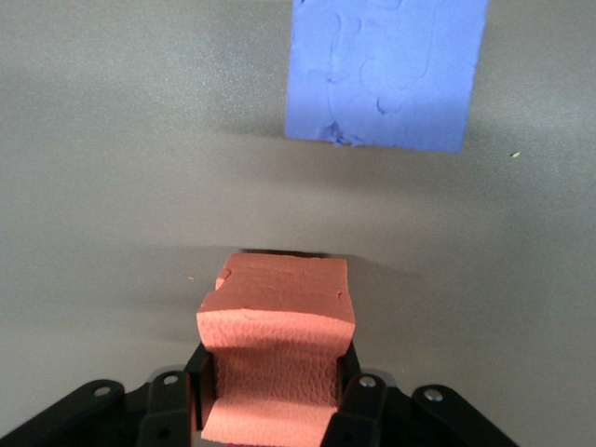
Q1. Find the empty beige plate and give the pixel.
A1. I can't spot any empty beige plate.

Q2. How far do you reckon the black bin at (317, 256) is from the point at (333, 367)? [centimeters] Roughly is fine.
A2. I can't see the black bin here.

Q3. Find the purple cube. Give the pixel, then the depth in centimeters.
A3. (386, 71), 12 cm

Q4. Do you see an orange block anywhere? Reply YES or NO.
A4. YES

